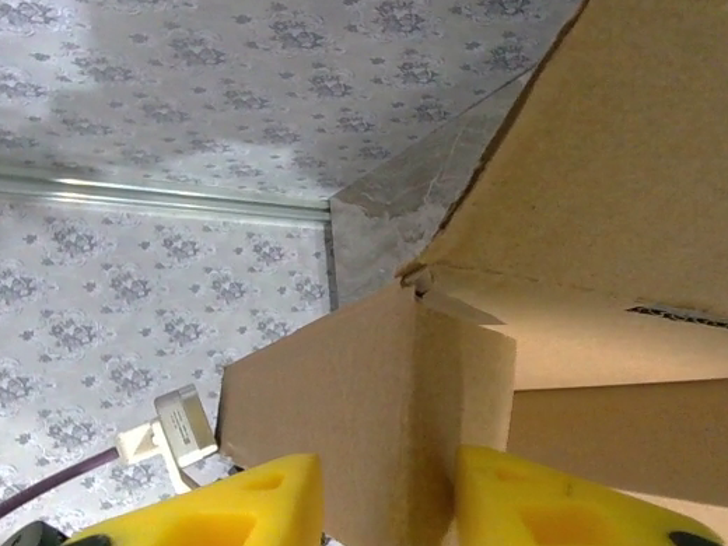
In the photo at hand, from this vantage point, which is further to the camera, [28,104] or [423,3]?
[28,104]

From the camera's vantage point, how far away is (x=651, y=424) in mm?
228

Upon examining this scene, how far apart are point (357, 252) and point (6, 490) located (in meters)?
0.501

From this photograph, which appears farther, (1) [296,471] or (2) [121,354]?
(2) [121,354]

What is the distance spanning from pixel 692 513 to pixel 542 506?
0.634 feet

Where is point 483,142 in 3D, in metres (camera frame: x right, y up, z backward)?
(0.129, 0.141, -0.583)

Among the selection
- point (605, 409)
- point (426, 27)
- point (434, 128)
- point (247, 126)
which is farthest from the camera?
point (434, 128)

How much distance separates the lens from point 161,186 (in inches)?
29.05

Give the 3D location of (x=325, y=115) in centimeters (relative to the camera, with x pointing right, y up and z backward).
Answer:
(-4.2, 17.1, -59.4)

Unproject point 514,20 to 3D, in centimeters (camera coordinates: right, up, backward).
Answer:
(12.8, 21.6, -45.9)

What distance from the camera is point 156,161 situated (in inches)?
26.57

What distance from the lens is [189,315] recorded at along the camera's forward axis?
75.0cm

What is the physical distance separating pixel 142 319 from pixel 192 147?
0.236 metres

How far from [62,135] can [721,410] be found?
0.631 meters

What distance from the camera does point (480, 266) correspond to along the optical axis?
0.295 ft

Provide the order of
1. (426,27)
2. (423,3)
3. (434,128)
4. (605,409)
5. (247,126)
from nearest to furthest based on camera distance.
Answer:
1. (605,409)
2. (423,3)
3. (426,27)
4. (247,126)
5. (434,128)

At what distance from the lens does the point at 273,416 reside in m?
0.187

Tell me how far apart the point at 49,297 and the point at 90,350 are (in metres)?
0.079

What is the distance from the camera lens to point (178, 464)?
0.301 meters

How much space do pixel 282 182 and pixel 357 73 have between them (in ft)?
0.944

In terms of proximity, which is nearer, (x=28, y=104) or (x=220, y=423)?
(x=220, y=423)

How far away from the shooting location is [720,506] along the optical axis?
0.200m

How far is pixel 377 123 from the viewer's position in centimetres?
62.6
